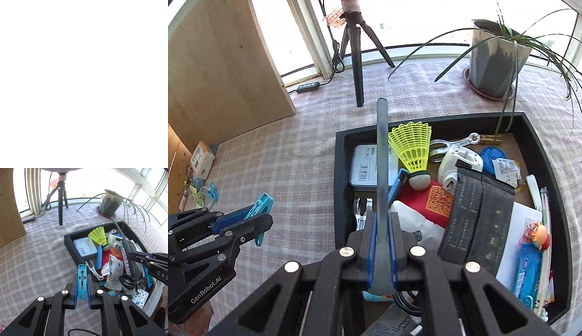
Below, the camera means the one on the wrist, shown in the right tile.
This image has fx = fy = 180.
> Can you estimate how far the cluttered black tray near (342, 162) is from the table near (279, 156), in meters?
0.171 m
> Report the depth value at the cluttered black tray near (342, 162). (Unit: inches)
9.2 in
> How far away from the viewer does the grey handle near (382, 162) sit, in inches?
4.7 in
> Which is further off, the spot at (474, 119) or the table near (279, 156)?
the table near (279, 156)
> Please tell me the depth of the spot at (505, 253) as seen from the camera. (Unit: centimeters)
13.5 cm
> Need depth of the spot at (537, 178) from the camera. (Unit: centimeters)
19.3 cm
